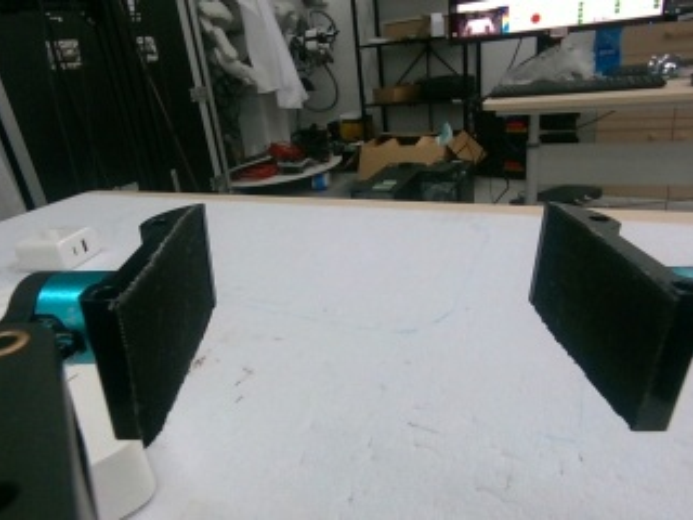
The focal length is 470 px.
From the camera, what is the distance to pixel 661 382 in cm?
7.7

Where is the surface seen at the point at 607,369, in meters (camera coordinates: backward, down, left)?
(-0.088, 0.020, -0.048)

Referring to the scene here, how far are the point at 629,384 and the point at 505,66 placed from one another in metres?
3.14

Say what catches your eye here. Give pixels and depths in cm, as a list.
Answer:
- strip [109, 477]: 16.4 cm

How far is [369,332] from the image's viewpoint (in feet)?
0.88

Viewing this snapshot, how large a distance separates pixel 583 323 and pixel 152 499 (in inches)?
6.64

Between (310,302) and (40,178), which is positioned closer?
(310,302)

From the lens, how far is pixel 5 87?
156.6cm

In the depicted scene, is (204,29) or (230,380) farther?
(204,29)

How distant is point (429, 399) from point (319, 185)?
2.92 metres

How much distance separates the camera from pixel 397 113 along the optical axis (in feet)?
10.76

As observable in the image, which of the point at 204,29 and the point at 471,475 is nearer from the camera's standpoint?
the point at 471,475

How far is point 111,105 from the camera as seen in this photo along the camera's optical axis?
1.73 meters

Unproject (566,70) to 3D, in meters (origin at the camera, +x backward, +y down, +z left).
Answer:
(-1.467, -0.587, -0.680)

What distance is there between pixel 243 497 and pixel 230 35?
3.18 metres

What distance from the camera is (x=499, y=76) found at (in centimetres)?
288.5

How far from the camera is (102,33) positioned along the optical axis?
1.53 metres

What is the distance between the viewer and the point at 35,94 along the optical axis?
5.387ft
